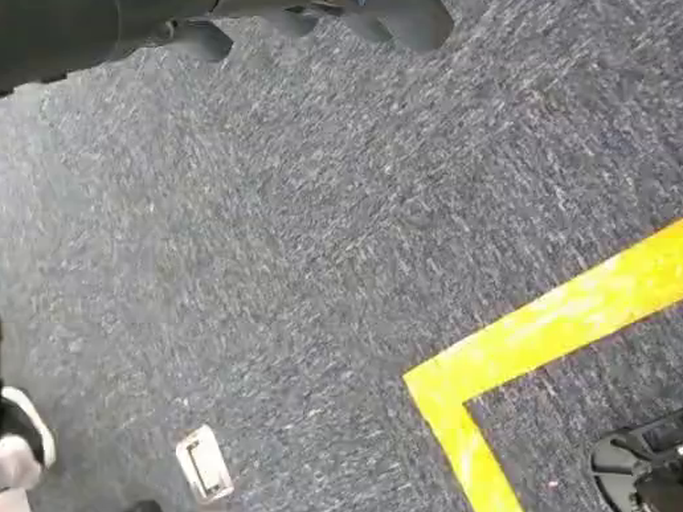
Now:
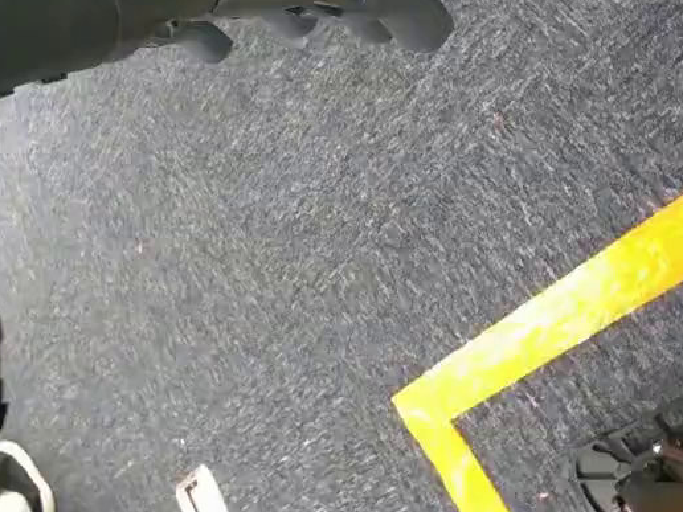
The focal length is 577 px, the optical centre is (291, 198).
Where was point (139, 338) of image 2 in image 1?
[147, 297]
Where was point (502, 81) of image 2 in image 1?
[546, 58]
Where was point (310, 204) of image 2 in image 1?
[331, 174]
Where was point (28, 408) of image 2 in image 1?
[32, 357]
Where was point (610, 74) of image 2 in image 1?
[667, 57]
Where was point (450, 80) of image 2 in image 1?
[490, 53]
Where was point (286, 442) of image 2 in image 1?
[291, 410]
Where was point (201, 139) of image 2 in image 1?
[220, 100]
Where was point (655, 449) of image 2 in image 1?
[680, 450]
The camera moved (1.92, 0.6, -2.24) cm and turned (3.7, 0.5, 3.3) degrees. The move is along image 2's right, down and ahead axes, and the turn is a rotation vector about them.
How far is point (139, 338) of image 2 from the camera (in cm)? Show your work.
In image 1: (147, 297)
Lens distortion: small
Without the rotation = (147, 297) rotated by (-3.7, -0.5, -3.3) degrees = (147, 345)
Parallax in x = 147 − 139 = 8 px, too small to triangulate
Estimated depth ≈ 111.2 cm
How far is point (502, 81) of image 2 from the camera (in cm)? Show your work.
In image 1: (546, 58)
Lens distortion: small
Without the rotation = (546, 58) rotated by (-3.7, -0.5, -3.3) degrees = (529, 83)
Parallax in x = 529 − 502 = 27 px
Pixels from centre = 529 − 291 = 238 px
Depth = (focal length × move right − pixels from centre × move ahead) / parallax = (577 × 1.92 − 238 × (-2.24)) / 27 = (1107.84 − (-533.12)) / 27 = 1640.96 / 27 = 60.8 cm
